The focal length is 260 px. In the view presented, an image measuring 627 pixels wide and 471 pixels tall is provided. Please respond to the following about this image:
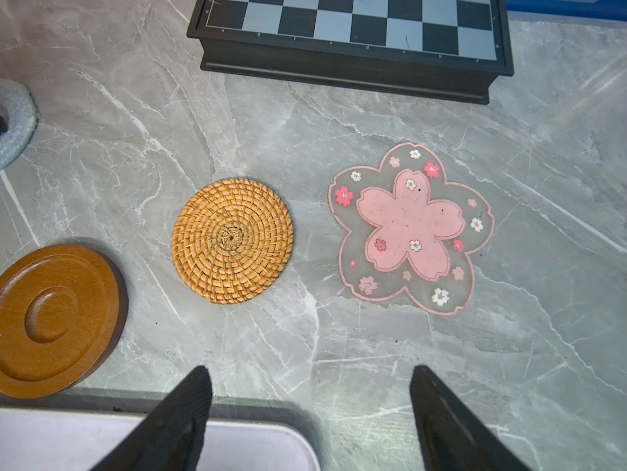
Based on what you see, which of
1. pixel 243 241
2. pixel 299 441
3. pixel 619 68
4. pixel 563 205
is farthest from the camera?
pixel 619 68

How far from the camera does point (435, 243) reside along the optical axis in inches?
9.60

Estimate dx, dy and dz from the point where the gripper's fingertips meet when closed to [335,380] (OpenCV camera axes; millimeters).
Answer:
(18, 59, 118)

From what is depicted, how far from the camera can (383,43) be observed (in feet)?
0.835

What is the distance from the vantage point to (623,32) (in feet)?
1.041

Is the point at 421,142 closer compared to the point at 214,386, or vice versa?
the point at 214,386

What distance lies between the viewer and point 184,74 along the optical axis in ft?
0.935

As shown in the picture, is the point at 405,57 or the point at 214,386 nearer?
the point at 214,386

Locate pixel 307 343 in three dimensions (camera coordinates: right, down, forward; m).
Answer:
(-0.006, 0.083, 0.221)

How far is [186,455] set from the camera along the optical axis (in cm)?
8.1

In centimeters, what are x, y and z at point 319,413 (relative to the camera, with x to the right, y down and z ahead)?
(0.4, 12.9, 20.8)

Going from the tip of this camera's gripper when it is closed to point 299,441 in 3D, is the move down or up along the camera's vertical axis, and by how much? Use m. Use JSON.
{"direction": "down", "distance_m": 0.090}

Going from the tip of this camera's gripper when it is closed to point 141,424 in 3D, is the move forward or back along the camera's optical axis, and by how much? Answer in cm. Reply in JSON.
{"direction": "back", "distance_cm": 2.7}

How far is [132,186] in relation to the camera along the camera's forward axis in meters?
0.250

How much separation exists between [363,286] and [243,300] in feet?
0.340

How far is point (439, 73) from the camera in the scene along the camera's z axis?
0.264 meters

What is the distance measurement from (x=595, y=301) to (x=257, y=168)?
0.326 meters

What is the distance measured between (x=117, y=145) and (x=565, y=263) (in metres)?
0.441

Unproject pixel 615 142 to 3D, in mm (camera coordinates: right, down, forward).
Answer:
(316, -91, 277)

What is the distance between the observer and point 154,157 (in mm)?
259

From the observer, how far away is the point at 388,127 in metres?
0.275

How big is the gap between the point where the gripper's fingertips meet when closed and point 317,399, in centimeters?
13.5

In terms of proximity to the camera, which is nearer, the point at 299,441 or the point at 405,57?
the point at 299,441

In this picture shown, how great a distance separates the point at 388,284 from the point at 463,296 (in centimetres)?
6.6

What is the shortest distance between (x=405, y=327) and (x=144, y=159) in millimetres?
285

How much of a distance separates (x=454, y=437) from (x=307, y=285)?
0.169 meters

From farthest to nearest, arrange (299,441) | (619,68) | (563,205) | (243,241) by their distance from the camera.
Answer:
(619,68), (563,205), (243,241), (299,441)
